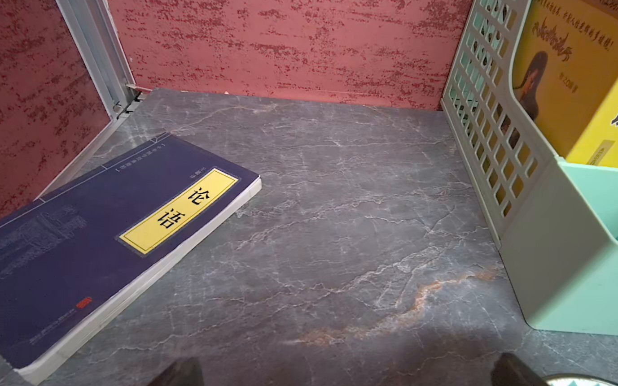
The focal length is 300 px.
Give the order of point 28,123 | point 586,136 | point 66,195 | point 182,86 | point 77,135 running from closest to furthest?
point 586,136, point 66,195, point 28,123, point 77,135, point 182,86

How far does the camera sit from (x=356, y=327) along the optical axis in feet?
0.650

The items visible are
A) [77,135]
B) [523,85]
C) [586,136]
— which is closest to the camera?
[586,136]

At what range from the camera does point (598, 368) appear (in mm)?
174

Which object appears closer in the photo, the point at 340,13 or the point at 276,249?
the point at 276,249

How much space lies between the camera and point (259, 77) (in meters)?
0.431

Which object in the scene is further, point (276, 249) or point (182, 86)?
point (182, 86)

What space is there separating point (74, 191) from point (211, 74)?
230 millimetres

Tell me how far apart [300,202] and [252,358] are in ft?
0.422

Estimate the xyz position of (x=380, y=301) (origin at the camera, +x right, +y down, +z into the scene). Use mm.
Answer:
(52, 73, 210)

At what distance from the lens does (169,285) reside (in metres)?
0.222

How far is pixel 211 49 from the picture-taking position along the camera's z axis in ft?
1.361

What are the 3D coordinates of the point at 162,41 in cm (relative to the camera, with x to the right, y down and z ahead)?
(-18.2, -18.0, 41.4)

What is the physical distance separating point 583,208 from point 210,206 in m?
0.256

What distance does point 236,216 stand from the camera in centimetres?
26.7

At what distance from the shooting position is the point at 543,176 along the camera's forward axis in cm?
18.9

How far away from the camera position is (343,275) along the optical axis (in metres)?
0.226

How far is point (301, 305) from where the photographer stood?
0.689 ft

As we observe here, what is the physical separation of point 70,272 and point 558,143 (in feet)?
1.100

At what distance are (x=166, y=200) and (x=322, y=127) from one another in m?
0.185

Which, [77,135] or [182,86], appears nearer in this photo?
[77,135]

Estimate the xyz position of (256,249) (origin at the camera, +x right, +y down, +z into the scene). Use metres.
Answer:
(-0.039, 0.042, 0.243)

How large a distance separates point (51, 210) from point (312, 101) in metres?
0.279
